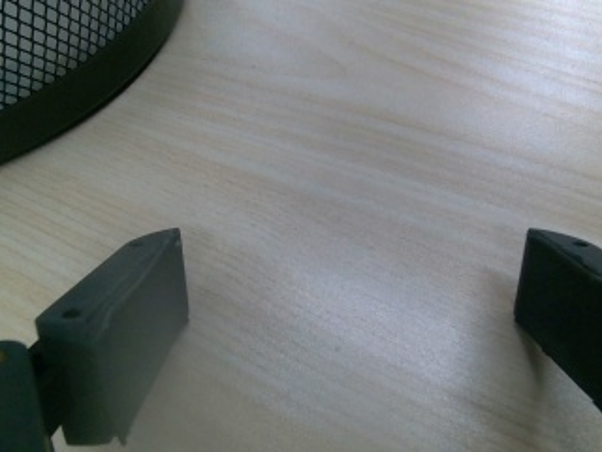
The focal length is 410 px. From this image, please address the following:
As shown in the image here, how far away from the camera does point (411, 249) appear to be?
13.1 centimetres

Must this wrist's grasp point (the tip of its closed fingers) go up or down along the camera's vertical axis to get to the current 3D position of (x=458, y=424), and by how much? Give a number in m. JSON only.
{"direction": "down", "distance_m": 0.046}

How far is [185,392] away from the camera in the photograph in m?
0.11

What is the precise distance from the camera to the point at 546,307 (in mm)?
88

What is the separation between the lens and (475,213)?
0.14m

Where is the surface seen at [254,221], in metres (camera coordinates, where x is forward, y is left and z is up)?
(0.140, 0.015, 0.002)

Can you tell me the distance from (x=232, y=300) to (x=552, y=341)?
85mm

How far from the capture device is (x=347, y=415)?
108mm

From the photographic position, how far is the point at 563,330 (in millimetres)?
83

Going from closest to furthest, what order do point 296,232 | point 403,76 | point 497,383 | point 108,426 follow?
point 108,426, point 497,383, point 296,232, point 403,76

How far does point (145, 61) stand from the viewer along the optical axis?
0.584 ft

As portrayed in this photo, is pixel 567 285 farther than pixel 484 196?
No

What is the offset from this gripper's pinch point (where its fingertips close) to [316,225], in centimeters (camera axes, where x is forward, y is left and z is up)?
(2.6, 0.7, 0.7)

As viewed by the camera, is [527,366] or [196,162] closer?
[527,366]

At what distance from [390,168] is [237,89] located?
7.3 centimetres

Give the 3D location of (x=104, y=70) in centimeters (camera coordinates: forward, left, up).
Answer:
(16.1, 7.6, 6.0)

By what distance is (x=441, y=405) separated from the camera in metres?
0.11

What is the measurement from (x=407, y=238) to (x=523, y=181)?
0.05 meters

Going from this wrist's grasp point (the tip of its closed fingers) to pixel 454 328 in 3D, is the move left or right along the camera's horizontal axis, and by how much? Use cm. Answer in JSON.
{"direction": "right", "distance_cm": 3.2}

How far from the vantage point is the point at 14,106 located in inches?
5.59

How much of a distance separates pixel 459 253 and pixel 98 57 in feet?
0.49

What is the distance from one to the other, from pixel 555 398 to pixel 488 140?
0.09 meters

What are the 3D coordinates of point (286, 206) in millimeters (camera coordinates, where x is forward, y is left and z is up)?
(142, 5, 7)

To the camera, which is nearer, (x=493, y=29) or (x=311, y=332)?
(x=311, y=332)

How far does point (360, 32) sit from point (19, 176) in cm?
15.2

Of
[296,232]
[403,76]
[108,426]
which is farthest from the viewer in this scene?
[403,76]

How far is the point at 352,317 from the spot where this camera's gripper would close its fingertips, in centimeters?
2.3
